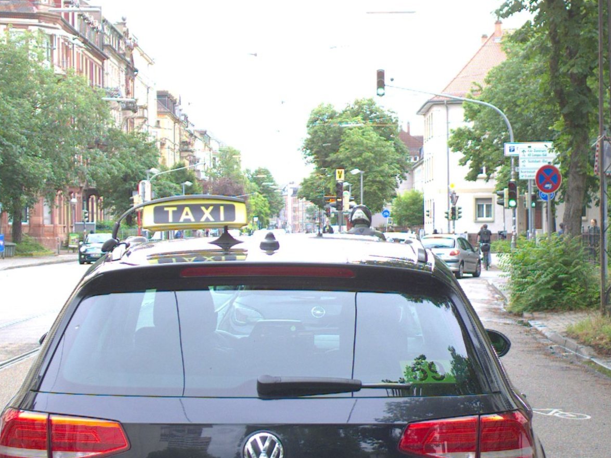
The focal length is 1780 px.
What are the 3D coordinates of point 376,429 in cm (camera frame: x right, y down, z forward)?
(20, 55, 492)

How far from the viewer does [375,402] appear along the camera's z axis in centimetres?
489

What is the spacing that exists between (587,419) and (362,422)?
1009 centimetres

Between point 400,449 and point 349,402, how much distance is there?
20cm

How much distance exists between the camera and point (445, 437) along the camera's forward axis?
492cm

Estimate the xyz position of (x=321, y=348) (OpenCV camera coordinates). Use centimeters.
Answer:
(4, 33, 490)

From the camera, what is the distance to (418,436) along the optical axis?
16.1 ft

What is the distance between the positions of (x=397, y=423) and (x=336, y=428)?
0.60 ft

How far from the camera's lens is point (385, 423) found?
481 centimetres

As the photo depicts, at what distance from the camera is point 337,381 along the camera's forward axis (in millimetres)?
4920

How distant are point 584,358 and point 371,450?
17666 millimetres

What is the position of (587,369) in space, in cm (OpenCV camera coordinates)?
(322, 160, 2026)

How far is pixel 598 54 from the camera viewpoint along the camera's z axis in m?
32.4

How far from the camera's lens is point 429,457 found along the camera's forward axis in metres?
4.89

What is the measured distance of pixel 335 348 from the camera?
4905 millimetres

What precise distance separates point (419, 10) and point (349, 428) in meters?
54.2

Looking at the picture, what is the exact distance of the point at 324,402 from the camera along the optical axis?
497cm
